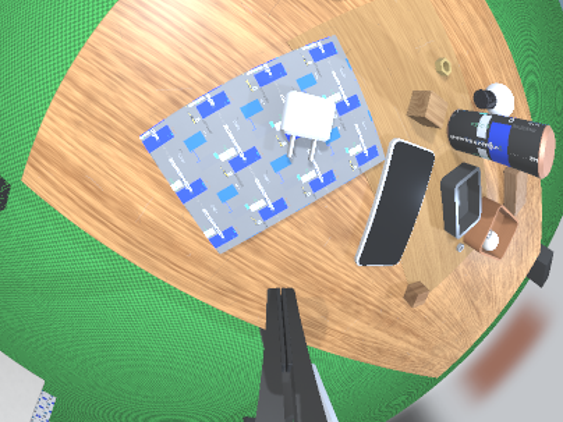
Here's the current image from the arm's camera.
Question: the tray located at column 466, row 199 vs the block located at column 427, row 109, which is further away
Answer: the tray

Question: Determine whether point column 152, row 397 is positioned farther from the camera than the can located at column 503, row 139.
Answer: yes

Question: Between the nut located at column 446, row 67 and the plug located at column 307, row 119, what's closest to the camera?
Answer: the plug

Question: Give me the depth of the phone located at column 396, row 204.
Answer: 26.0 cm

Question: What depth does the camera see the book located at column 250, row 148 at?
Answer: 19.8 cm

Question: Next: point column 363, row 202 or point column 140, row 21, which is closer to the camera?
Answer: point column 140, row 21

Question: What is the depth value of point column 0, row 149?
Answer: 55.4 cm

